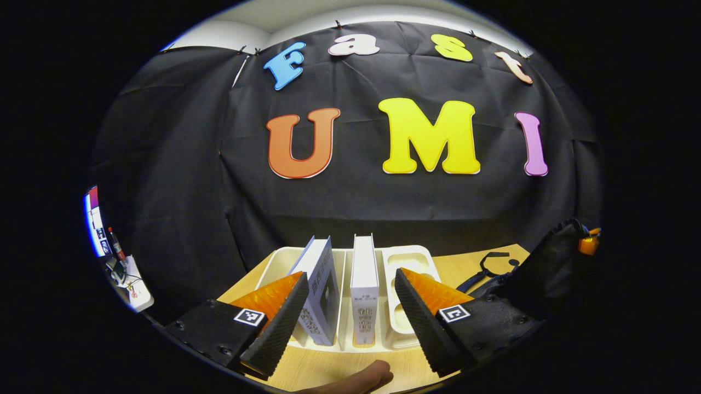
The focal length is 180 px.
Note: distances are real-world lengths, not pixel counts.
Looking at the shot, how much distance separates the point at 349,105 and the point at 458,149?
1.314 feet

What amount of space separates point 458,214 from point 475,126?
352 mm

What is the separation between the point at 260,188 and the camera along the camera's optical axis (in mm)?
608

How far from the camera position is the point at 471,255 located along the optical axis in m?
0.518

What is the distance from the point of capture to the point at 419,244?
0.556m

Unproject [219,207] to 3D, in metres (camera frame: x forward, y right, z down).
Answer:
(0.609, -0.575, 0.040)

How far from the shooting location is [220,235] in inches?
23.58

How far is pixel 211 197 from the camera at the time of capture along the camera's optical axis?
1.882ft

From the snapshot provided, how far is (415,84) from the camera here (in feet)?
1.455

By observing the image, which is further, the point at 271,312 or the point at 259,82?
the point at 259,82

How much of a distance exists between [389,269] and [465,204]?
0.389 meters

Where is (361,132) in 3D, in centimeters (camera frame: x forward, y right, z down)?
(52.0, 3.6, -24.5)

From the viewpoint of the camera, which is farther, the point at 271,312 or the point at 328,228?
the point at 328,228

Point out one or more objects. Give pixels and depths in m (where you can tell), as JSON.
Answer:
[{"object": "white book", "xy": [365, 284], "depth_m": 0.171}, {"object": "cream bookshelf", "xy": [282, 261], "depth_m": 0.355}, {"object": "blue-grey book", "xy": [322, 295], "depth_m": 0.215}, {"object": "tabletop", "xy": [465, 265], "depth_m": 0.469}, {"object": "dark schoolbag", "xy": [547, 257]}]

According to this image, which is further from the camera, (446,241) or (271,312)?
(446,241)

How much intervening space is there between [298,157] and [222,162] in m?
0.393

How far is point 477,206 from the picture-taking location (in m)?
0.482

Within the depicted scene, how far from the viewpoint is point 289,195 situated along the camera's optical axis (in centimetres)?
59.5
